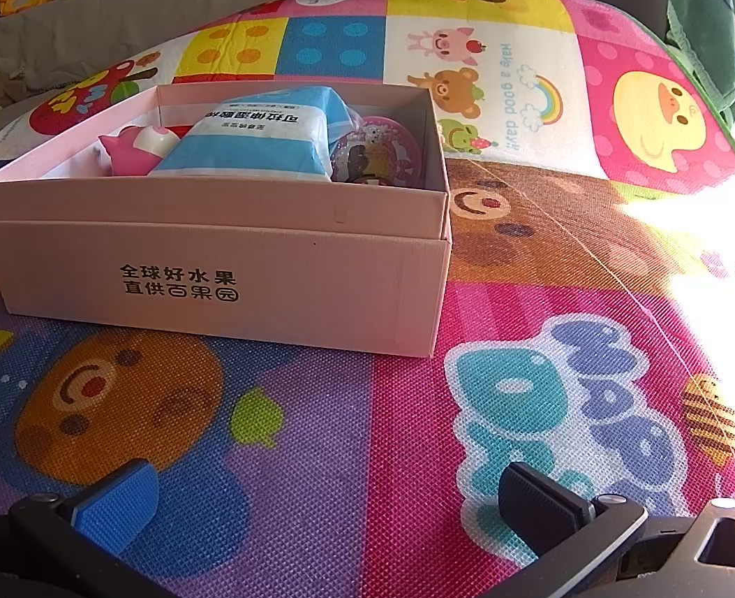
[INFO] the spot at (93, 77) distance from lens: 474 millimetres
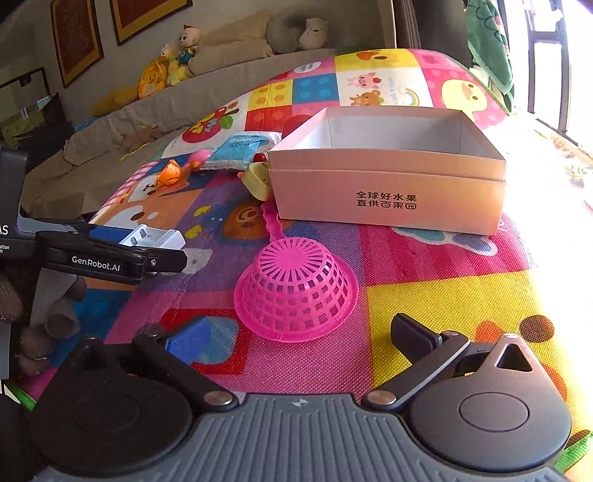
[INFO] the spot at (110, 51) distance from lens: 1292 millimetres
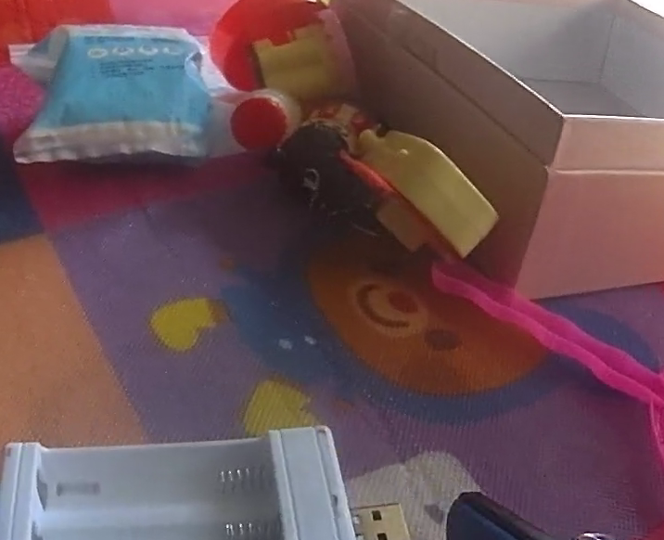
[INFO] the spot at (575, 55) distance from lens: 416 millimetres
